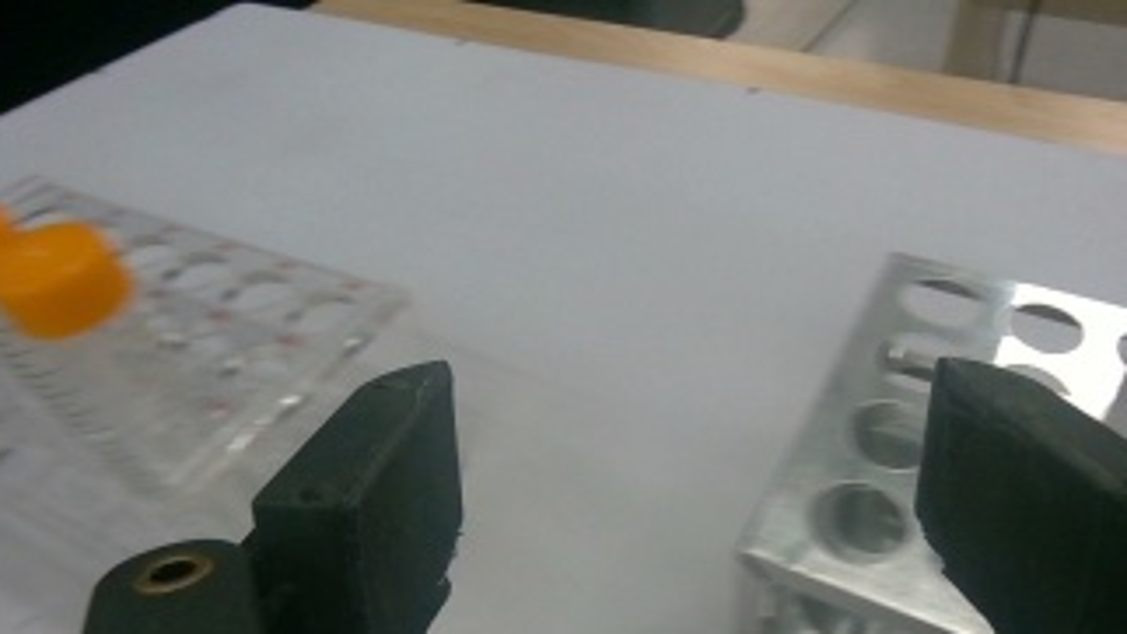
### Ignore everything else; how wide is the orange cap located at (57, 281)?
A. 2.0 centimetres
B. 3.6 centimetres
A

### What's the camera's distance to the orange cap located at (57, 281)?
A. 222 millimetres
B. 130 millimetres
B

